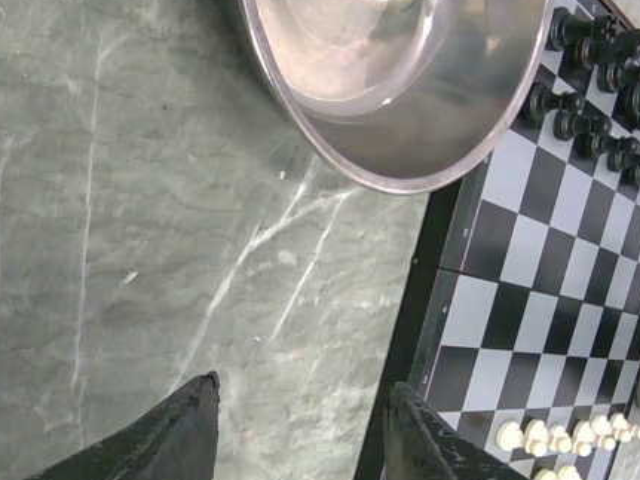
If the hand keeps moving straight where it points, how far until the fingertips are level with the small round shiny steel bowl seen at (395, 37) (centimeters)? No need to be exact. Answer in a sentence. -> The along-axis distance from the fingertips to the small round shiny steel bowl seen at (395, 37) works out to 14 centimeters.
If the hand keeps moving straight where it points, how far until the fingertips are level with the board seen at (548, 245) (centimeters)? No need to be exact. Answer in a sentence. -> The along-axis distance from the fingertips to the board seen at (548, 245) works out to 15 centimeters.
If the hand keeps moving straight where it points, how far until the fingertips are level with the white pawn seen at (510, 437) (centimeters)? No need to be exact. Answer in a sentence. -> The along-axis distance from the fingertips to the white pawn seen at (510, 437) works out to 9 centimeters.
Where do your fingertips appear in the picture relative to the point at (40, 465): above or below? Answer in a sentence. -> The fingertips appear above the point at (40, 465) in the picture.
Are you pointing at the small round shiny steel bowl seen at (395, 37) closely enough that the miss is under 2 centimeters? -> Nope
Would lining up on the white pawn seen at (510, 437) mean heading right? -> Yep
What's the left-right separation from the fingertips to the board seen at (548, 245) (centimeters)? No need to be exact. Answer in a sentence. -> With respect to the gripper tips, the lateral displacement of the board seen at (548, 245) is 12 centimeters right.
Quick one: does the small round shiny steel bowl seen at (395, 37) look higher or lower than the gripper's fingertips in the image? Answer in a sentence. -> The small round shiny steel bowl seen at (395, 37) is higher in the image.
